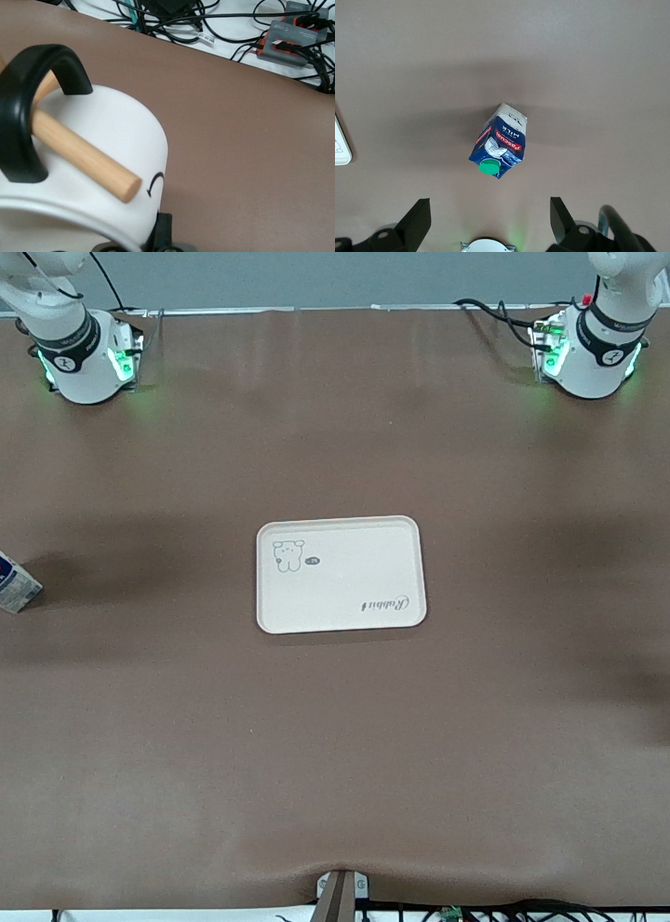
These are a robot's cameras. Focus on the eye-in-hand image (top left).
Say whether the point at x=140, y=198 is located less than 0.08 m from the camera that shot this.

No.

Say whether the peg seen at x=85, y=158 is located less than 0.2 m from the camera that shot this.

Yes.

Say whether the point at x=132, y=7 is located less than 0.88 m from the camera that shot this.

Yes.

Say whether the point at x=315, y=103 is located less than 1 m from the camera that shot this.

Yes.

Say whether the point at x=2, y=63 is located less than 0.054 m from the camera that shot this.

No.

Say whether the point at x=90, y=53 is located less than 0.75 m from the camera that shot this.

Yes.

